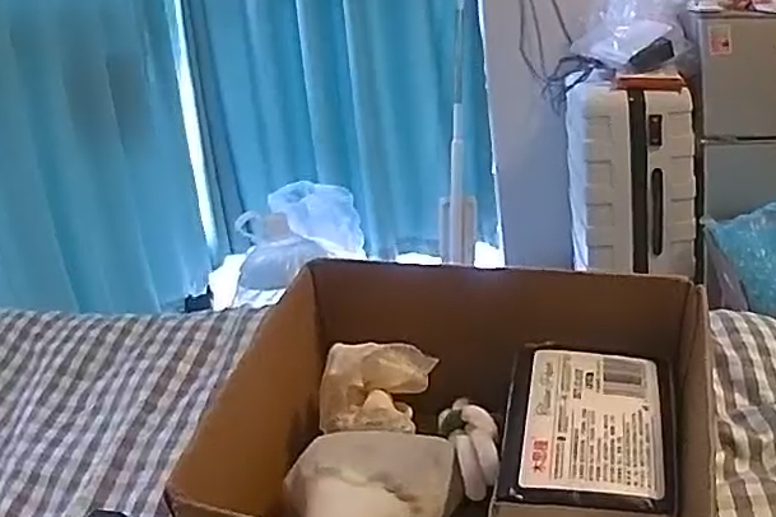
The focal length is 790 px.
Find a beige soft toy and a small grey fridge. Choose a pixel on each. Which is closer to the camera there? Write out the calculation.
Beige soft toy: at (375, 389), depth ≈ 41.3 cm
Small grey fridge: at (774, 127), depth ≈ 173.3 cm
Compare the depths: 41.3 < 173.3
Answer: beige soft toy
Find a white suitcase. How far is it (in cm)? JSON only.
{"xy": [633, 178], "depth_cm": 178.7}
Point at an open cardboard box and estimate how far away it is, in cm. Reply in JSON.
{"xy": [283, 357], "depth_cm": 40.1}
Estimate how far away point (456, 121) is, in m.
2.179
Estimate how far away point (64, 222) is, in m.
1.617
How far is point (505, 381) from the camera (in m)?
0.450
